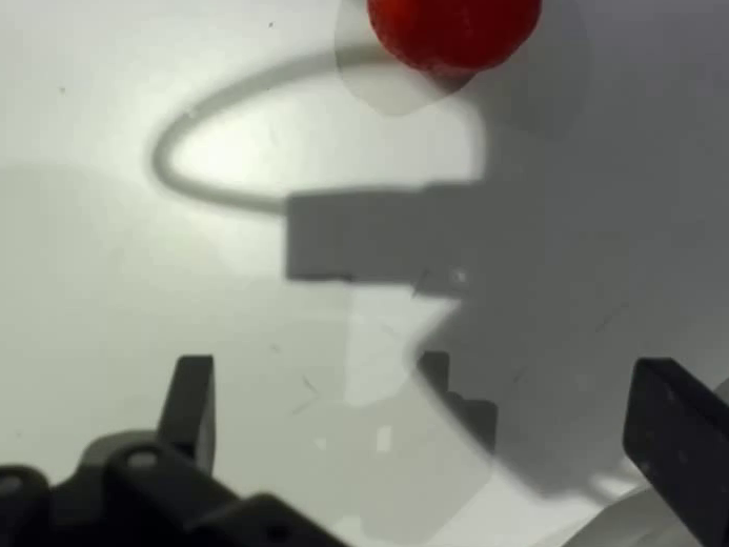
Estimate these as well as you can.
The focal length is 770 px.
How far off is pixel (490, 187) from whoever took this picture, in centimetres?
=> The depth is 24.9 centimetres.
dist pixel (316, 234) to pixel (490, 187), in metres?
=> 0.057 metres
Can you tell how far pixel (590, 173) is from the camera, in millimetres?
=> About 247 millimetres from the camera.
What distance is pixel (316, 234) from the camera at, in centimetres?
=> Pixel (316, 234) sits about 25.3 centimetres away.
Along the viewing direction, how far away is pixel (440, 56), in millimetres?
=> Pixel (440, 56) sits about 200 millimetres away.
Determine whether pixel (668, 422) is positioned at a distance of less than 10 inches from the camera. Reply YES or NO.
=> YES
